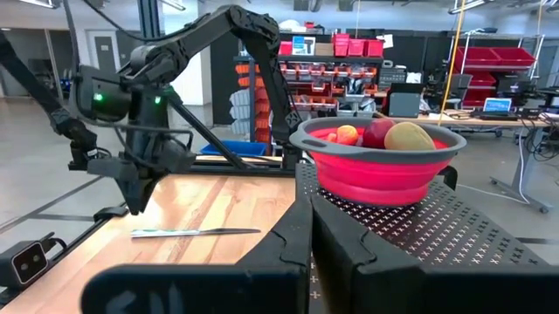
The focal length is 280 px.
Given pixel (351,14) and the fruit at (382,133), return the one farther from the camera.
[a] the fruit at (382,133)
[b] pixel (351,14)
[b]
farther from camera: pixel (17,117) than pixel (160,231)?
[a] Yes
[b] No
[a]
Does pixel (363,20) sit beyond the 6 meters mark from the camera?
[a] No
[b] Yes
[a]
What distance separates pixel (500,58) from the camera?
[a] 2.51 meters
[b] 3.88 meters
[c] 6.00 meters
[b]
